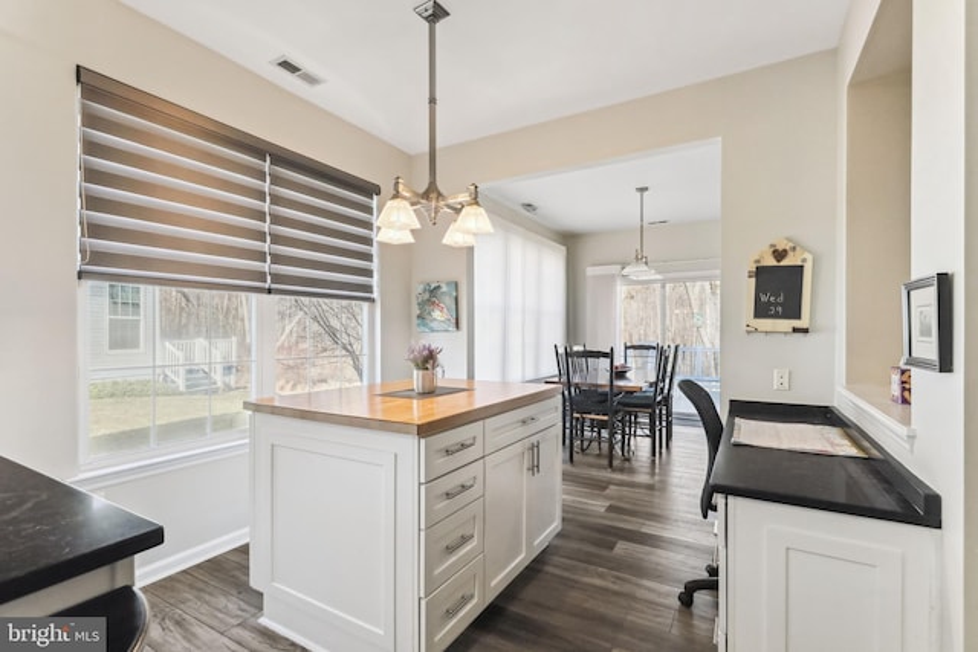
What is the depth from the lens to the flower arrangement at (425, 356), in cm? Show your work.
Edges: (408, 352), (441, 352)
Actual span across the line of sight ≈ 17.5 cm
Apparent span = 441 - 408 = 33 px
Focal length ≈ 460 px
Distance from the camera = focal length · actual span / apparent span = 460 · 17.5 / 33 = 243.9 cm
